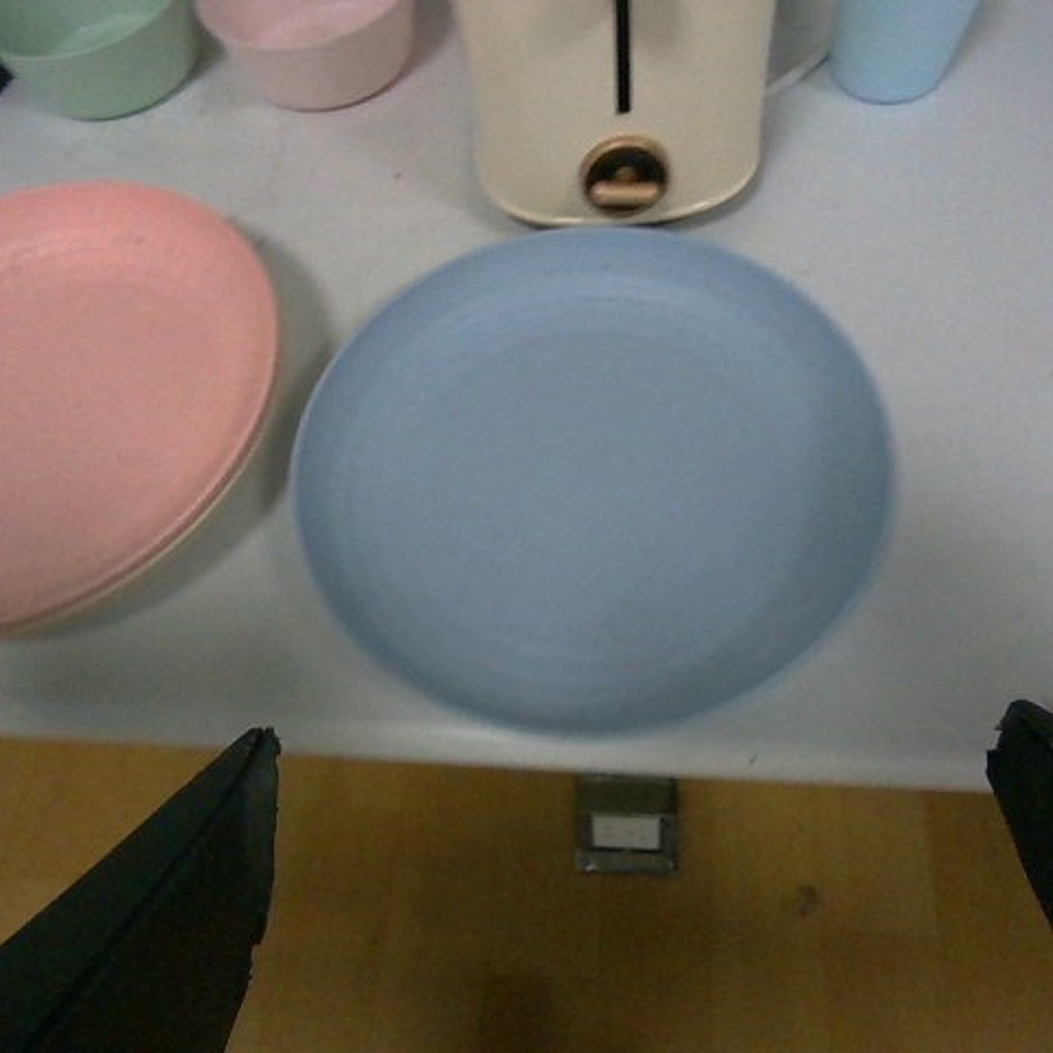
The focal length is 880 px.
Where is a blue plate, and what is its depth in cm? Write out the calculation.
Location: (595, 470)
Edges: (292, 480), (891, 480)
Size in the image = 891 - 292 = 599 px
Real size ≈ 22.4 cm
Depth = focal length * real size / size in the image = 880 * 22.4 / 599 = 32.9 cm
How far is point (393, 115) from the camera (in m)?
0.479
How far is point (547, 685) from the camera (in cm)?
30.9
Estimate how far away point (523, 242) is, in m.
0.385
